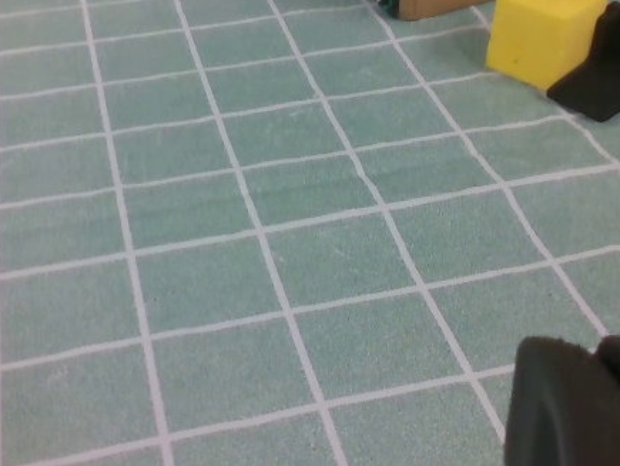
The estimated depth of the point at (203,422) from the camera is 26.5 centimeters.
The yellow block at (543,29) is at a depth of 39.1 centimeters.
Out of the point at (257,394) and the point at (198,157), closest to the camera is the point at (257,394).
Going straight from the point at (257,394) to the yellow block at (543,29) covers 22.0 centimeters.
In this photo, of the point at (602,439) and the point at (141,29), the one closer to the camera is the point at (602,439).
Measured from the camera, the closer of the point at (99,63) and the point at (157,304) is the point at (157,304).
